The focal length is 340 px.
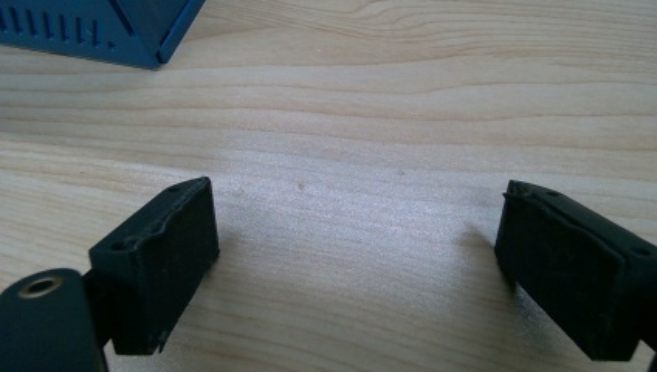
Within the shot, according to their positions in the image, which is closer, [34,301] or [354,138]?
[34,301]

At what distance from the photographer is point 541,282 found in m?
0.075

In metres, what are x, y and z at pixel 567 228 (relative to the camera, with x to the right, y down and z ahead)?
(0.048, 0.009, 0.067)

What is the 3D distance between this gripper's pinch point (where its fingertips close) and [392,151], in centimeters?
2.3

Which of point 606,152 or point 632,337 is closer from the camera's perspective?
point 632,337

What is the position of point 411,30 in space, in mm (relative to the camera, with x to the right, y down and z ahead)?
(36, -67, 144)

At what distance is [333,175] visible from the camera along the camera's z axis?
11.2 cm

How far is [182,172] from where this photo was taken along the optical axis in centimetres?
11.2

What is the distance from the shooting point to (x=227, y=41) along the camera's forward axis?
140 millimetres

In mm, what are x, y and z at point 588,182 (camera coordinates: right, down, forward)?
(87, -1, 112)

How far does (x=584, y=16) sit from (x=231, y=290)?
184mm

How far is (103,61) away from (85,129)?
3.2 centimetres

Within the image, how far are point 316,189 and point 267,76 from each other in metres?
0.053

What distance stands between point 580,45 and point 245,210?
0.152 m

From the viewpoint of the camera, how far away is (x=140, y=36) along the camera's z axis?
0.118 meters

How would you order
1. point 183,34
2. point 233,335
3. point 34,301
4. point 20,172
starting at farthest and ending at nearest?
point 183,34
point 20,172
point 233,335
point 34,301

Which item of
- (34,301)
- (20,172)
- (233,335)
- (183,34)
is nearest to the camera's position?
(34,301)

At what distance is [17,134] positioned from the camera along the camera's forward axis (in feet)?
0.388

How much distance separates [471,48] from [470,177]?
62 millimetres

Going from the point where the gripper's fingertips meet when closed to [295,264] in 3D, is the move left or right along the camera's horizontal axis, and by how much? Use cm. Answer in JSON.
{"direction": "left", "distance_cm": 1.8}

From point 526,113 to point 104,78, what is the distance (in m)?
0.161

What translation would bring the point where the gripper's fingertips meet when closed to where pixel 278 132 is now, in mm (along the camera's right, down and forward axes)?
(-26, -25, 7)

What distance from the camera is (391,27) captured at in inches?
5.69

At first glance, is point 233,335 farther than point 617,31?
No

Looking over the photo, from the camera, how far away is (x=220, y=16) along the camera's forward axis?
0.147m

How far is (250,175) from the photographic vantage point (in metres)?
0.112

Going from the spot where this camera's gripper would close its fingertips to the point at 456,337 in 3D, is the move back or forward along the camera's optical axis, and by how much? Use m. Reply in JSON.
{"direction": "back", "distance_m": 0.022}
